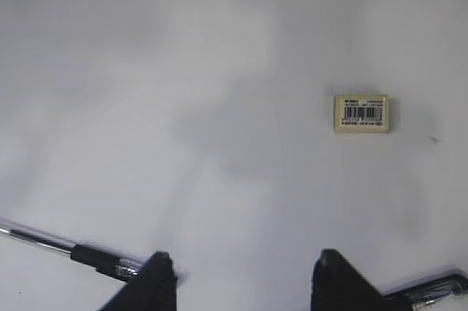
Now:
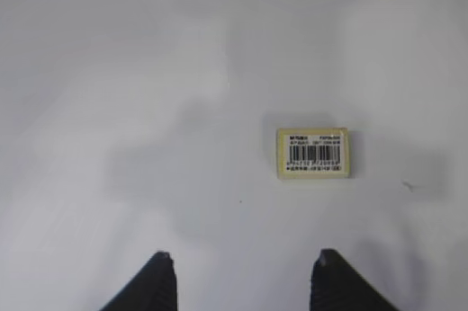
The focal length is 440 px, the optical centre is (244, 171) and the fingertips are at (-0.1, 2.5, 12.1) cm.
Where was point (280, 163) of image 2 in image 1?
[337, 119]
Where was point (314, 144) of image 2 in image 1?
[363, 106]
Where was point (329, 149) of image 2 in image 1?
[374, 110]
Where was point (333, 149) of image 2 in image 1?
[377, 110]
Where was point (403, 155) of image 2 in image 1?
[430, 116]
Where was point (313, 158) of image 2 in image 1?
[362, 116]
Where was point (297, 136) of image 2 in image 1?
[350, 99]
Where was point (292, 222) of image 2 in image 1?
[343, 164]
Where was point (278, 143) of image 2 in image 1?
[335, 105]
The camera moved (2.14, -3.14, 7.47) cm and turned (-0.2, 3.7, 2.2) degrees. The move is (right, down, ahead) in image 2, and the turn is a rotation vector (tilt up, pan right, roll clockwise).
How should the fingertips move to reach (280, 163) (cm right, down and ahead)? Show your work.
Match in image 1: (337, 119)
Lens distortion: small
Without the rotation = (337, 119) rotated by (0.2, -3.7, -2.2) degrees = (306, 115)
Disparity in y = 115 − 163 = -48 px
Pixels from centre = 115 − 171 = -56 px
Depth = (focal length × move down − pixels from centre × move ahead) ÷ disparity = (440 × (-3.14) − (-56) × 7.47) ÷ (-48) = (-1381.6 − (-418.32)) ÷ (-48) = -963.28 ÷ (-48) = 20.1 cm
Right of the camera = (x − centre x) × depth ÷ focal length = (280 − 244) × 20.1 ÷ 440 = 1.6 cm
Down from the camera = (y − centre y) × depth ÷ focal length = (163 − 171) × 20.1 ÷ 440 = -0.4 cm
From the fingertips = (right, down, depth) − fingertips = (1.6, -0.4, 20.1) − (-0.1, 2.5, 12.1) = (1.7, -2.9, 8.0) cm
Between the fingers? no
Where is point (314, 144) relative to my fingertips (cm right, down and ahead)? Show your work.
Match in image 1: (363, 106)
Lens distortion: small
Without the rotation = (363, 106) rotated by (0.2, -3.7, -2.2) degrees = (330, 101)
Disparity in y = 101 − 144 = -43 px
Pixels from centre = 101 − 171 = -70 px
Depth = (focal length × move down − pixels from centre × move ahead) ÷ disparity = (440 × (-3.14) − (-70) × 7.47) ÷ (-43) = (-1381.6 − (-522.9)) ÷ (-43) = -858.7 ÷ (-43) = 20.0 cm
Right of the camera = (x − centre x) × depth ÷ focal length = (314 − 244) × 20.0 ÷ 440 = 3.2 cm
Down from the camera = (y − centre y) × depth ÷ focal length = (144 − 171) × 20.0 ÷ 440 = -1.2 cm
From the fingertips = (right, down, depth) − fingertips = (3.2, -1.2, 20.0) − (-0.1, 2.5, 12.1) = (3.3, -3.7, 7.9) cm
Between the fingers? no
